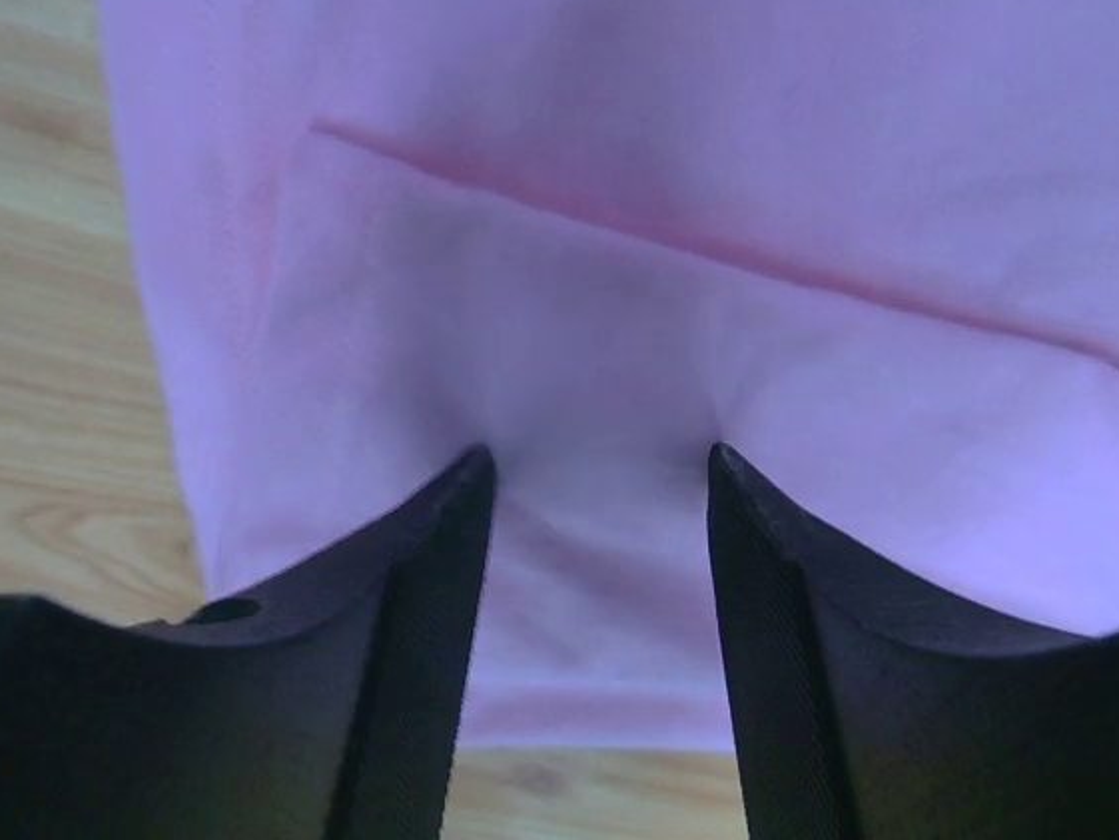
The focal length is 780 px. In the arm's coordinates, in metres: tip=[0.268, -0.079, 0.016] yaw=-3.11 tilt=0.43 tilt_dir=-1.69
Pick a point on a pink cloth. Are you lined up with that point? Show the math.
Pink cloth: pixel (595, 180)
Where the gripper would land: (594, 461)
Error right in the image ≈ 0.000 m
Error up in the image ≈ 0.055 m
Image right, in the arm's axes = (cos(yaw), sin(yaw)) = (cos(-3.11), sin(-3.11)) = (-1.000, -0.032)
Image up, in the arm's axes = (-sin(yaw), cos(yaw)) = (0.032, -1.000)
Move = error right · image right + error up · image up = 0.000 · (-1.000, -0.032) + 0.055 · (0.032, -1.000) = (0.002, -0.055) m
New position = tip + move = (0.268, -0.079) + (0.002, -0.055) = (0.270, -0.134) m
Distance to move = √(0.002² + (-0.055)²) = 0.055 m
Lined up (within 0.02 m)? 0.055 ≥ 0.02, so no
